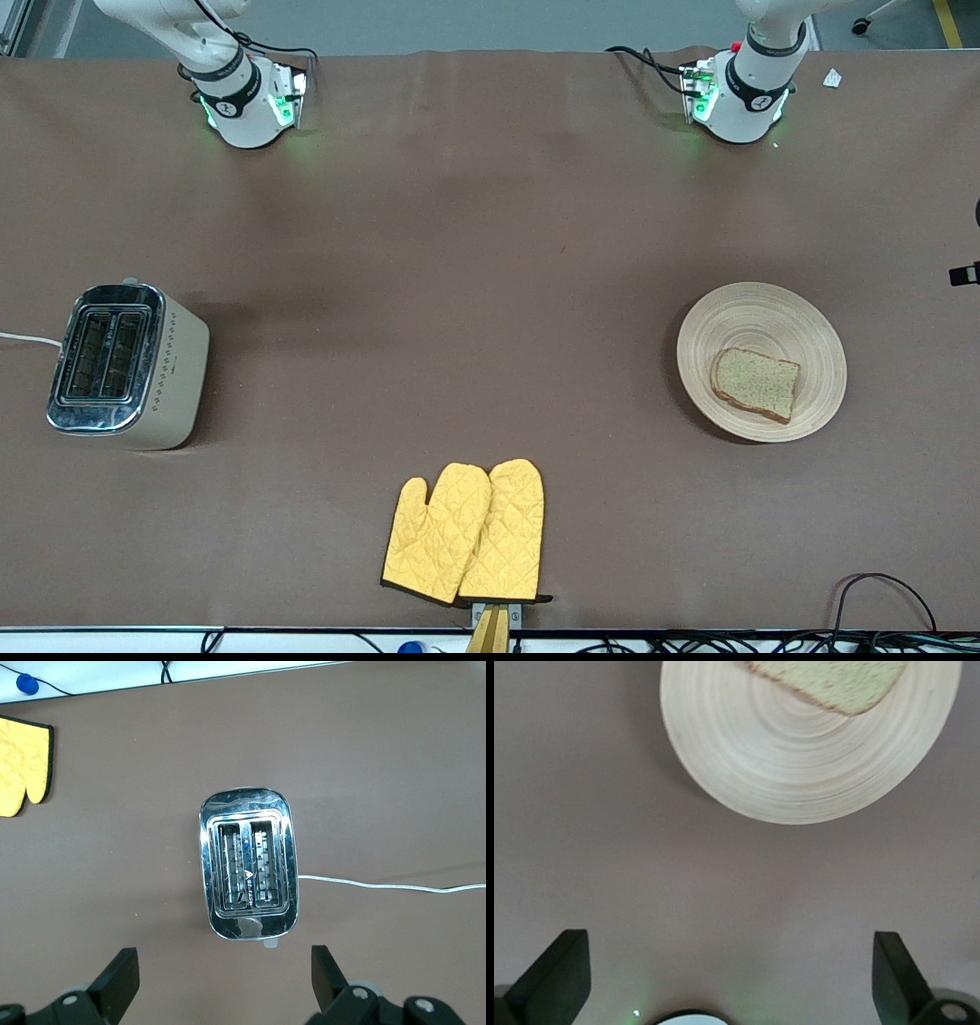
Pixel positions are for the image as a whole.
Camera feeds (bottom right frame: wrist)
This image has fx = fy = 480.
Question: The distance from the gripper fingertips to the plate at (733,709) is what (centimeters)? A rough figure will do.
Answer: 34

